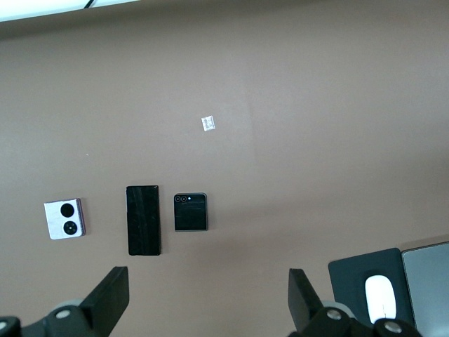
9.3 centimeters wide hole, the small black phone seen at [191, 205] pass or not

yes

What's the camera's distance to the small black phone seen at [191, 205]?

Somewhere near 23.8 inches.

